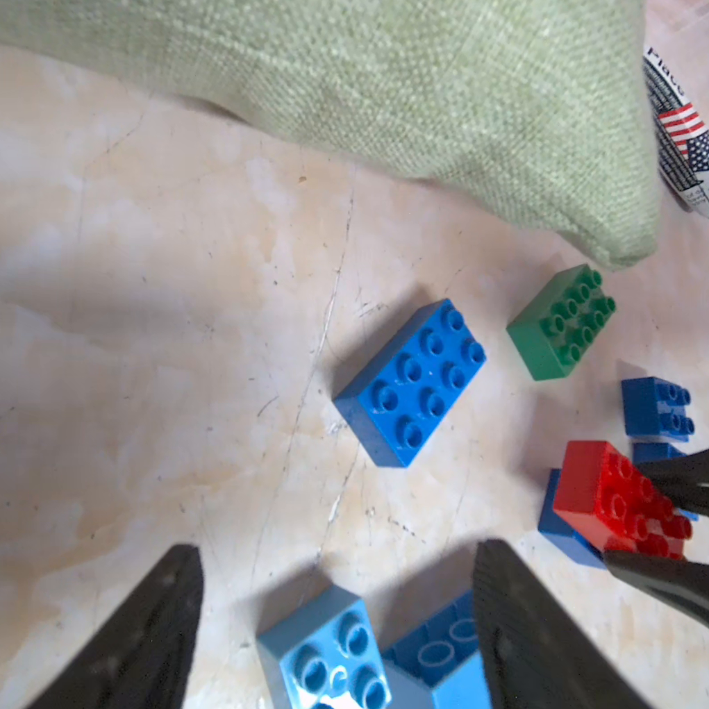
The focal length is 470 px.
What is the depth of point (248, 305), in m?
0.18
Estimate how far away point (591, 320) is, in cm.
25.0
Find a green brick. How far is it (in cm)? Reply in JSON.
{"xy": [561, 321], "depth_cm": 23.5}
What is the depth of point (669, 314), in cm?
34.0
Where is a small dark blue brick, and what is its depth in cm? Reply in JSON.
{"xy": [656, 403], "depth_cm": 27.0}
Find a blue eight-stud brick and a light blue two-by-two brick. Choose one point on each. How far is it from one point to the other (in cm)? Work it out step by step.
Blue eight-stud brick: pixel (413, 382), depth ~ 17.9 cm
Light blue two-by-two brick: pixel (327, 653), depth ~ 14.3 cm
Offset in the image plane ~ 7.9 cm
Depth offset = 17.9 - 14.3 = 3.6 cm
Total distance = sqrt(offset in the image plane**2 + depth offset**2) = sqrt(7.9**2 + 3.6**2) = 8.7 cm
